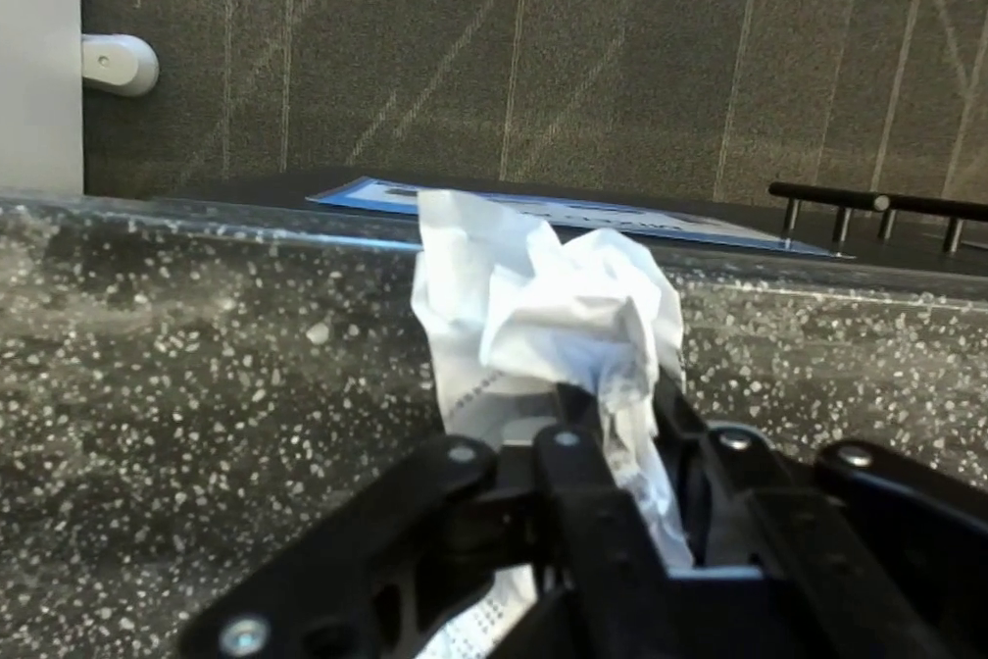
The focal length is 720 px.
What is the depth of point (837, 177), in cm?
104.3
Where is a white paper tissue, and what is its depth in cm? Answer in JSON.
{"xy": [544, 312], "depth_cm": 15.9}
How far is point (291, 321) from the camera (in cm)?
17.9
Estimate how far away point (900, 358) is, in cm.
18.6
